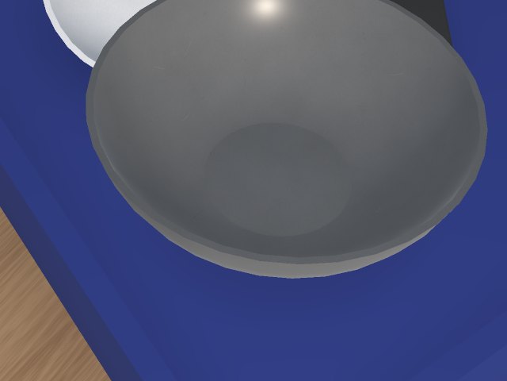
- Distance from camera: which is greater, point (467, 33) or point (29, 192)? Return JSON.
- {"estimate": "point (467, 33)"}
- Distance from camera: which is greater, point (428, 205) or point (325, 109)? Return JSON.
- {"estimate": "point (325, 109)"}
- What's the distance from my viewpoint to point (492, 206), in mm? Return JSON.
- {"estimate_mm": 455}
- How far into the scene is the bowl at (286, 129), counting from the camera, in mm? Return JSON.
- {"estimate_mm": 450}
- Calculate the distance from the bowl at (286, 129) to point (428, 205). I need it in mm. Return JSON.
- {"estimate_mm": 87}
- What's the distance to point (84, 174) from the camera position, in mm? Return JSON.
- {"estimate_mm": 458}
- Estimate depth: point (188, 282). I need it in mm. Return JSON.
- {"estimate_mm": 433}
